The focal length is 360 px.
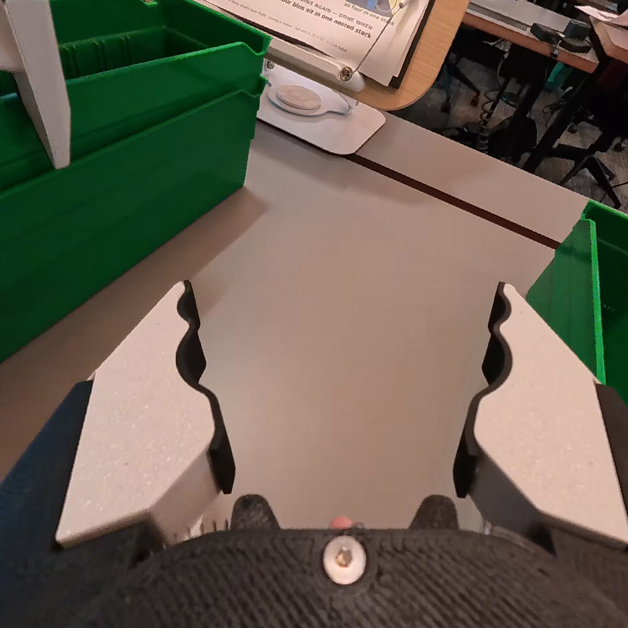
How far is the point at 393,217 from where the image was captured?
0.389 meters

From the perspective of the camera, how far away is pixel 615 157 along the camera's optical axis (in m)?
2.493

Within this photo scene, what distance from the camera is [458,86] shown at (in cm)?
275.3

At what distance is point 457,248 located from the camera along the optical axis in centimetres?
37.7

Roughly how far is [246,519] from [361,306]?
0.833ft

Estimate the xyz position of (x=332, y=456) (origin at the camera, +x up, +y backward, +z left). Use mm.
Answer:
(-88, -227, -14)

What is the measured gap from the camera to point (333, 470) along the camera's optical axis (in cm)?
22.2

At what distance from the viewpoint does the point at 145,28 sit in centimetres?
29.6

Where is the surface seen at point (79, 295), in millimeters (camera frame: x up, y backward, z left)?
(13, -253, 151)

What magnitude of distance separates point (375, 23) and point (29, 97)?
301 millimetres

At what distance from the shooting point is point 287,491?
21.2 centimetres

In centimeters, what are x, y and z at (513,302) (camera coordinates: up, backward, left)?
(0.4, -10.6, -6.2)

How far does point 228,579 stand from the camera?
0.162ft

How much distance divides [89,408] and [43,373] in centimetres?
18.7

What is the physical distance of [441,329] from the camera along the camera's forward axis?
0.304m

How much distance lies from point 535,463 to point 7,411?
10.15 inches

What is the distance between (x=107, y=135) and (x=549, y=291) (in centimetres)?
32.9

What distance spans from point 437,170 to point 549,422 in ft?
1.541
